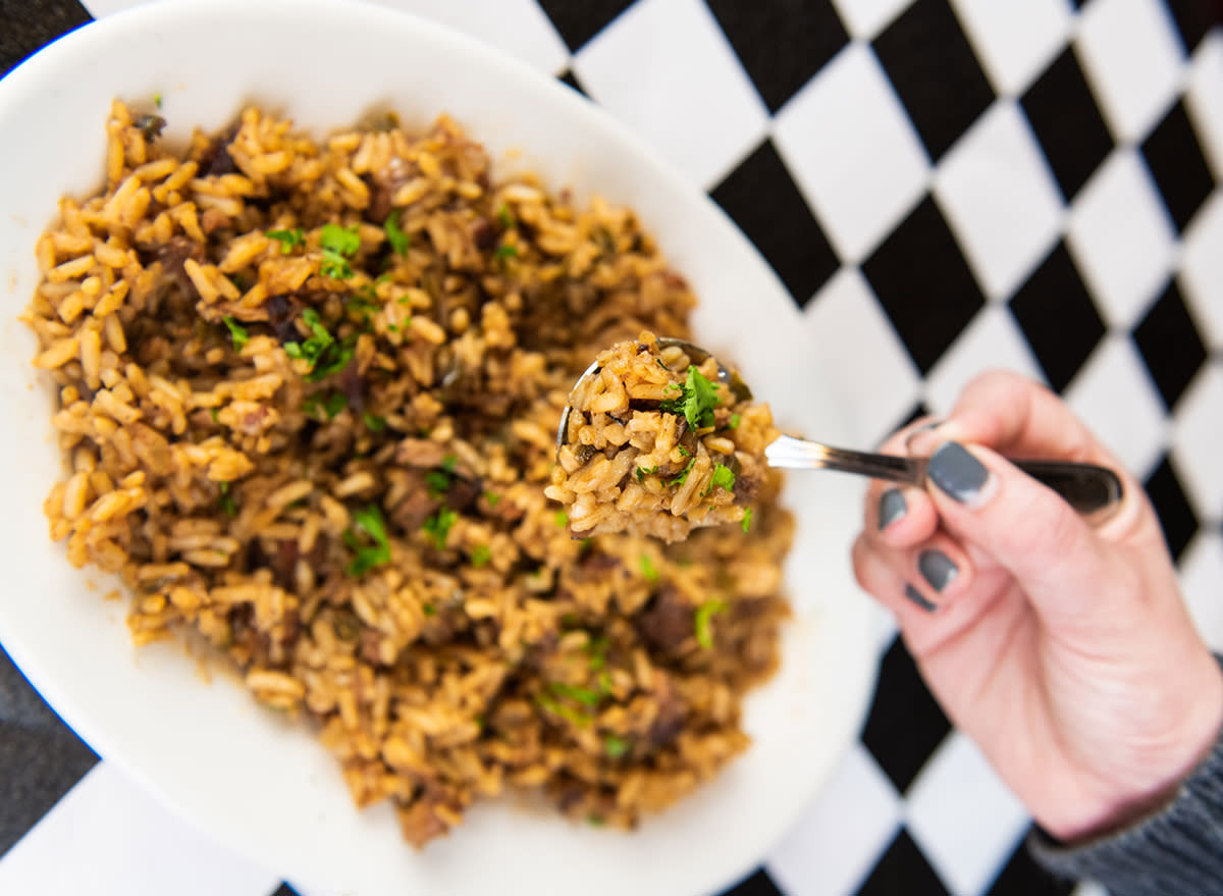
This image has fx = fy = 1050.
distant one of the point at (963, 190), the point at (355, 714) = The point at (963, 190)
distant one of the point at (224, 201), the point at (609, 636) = The point at (609, 636)
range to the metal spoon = 29.0 cm
